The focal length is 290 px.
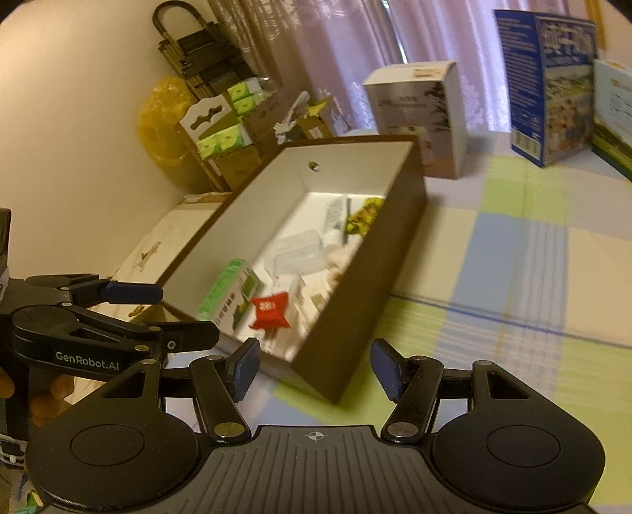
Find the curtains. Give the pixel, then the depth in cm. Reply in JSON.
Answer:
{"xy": [340, 44], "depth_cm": 119.1}

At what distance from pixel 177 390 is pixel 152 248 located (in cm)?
149.7

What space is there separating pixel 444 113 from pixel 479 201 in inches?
5.61

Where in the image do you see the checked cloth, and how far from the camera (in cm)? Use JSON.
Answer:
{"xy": [514, 245], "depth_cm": 32.1}

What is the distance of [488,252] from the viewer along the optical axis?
1.087ft

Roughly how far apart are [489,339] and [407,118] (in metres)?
0.338

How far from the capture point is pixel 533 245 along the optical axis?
0.308 m

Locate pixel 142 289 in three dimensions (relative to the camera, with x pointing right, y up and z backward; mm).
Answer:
(-153, -14, -230)

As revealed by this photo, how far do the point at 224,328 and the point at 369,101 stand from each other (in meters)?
0.404

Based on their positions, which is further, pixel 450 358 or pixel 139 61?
pixel 139 61

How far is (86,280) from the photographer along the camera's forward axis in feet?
0.619

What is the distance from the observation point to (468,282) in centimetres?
31.9

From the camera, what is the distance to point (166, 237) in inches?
52.94

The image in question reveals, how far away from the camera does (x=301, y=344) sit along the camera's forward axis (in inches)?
8.25

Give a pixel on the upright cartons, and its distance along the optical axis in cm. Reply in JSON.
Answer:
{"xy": [419, 115], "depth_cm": 38.2}

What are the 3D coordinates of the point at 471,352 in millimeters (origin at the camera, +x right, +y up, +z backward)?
(161, -81, -267)

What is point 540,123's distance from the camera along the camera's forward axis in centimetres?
32.7

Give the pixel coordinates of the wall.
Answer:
(79, 119)

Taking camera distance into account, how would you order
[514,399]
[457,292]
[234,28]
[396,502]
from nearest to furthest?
1. [396,502]
2. [514,399]
3. [457,292]
4. [234,28]

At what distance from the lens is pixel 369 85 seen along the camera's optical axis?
1.271ft

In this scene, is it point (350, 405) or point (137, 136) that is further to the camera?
point (137, 136)
